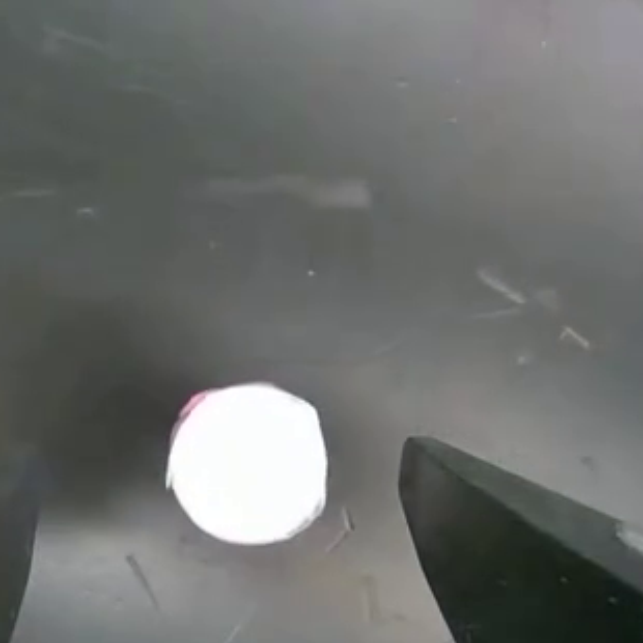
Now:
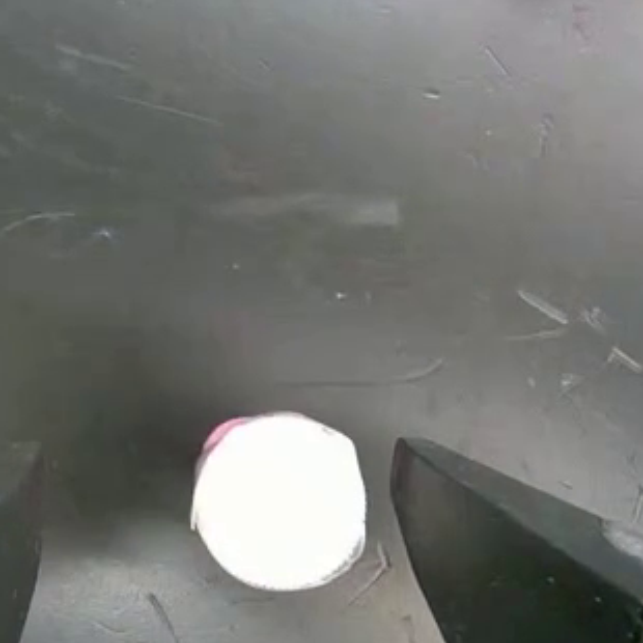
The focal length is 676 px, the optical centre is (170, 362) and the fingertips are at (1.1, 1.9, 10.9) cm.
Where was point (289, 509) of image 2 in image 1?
[257, 469]
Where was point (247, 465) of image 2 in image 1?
[220, 431]
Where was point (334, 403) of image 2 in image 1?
[306, 377]
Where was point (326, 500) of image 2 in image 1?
[291, 463]
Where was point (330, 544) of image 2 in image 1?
[294, 502]
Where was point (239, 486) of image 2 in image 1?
[212, 449]
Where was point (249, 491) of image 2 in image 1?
[221, 454]
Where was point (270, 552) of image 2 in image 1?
[240, 508]
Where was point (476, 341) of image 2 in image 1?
[439, 320]
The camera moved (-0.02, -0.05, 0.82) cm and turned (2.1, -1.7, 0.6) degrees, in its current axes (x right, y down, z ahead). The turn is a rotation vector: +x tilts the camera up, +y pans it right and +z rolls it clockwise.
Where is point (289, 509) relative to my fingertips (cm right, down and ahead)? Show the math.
In image 1: (257, 469)
Lens distortion: small
Corrected for the turn = (257, 469) rotated by (-2.1, 1.7, -0.6) degrees = (279, 494)
Disparity in y = 494 − 509 = -15 px
Pixels from centre = 494 − 362 = 132 px
Depth = (focal length × move down − pixels from centre × move ahead) ÷ disparity = (676 × (-0.05) − 132 × 0.82) ÷ (-15) = (-33.8 − 108.24) ÷ (-15) = -142.04 ÷ (-15) = 9.5 cm
Right of the camera = (x − centre x) × depth ÷ focal length = (289 − 170) × 9.5 ÷ 676 = 1.7 cm
Down from the camera = (y − centre y) × depth ÷ focal length = (509 − 362) × 9.5 ÷ 676 = 2.1 cm
From the fingertips = (right, down, depth) − fingertips = (1.7, 2.1, 9.5) − (1.1, 1.9, 10.9) = (0.6, 0.2, -1.4) cm
Between the fingers? yes
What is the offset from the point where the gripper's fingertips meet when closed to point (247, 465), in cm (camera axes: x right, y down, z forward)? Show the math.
In image 1: (220, 431)
Lens distortion: small, but there's too little parallax to triangulate reliably
Depth by eye ≈ 9.7 cm
Right of the camera = (x − centre x) × depth ÷ focal length = (247 − 170) × 9.7 ÷ 676 = 1.1 cm
Down from the camera = (y − centre y) × depth ÷ focal length = (465 − 362) × 9.7 ÷ 676 = 1.5 cm
From the fingertips = (right, down, depth) − fingertips = (1.1, 1.5, 9.7) − (1.1, 1.9, 10.9) = (0.0, -0.4, -1.2) cm
Between the fingers? yes
